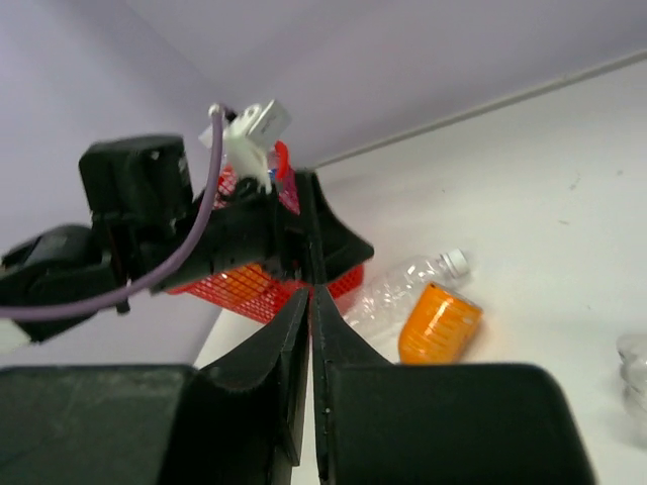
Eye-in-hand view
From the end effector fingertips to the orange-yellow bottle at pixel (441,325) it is 276 millimetres.
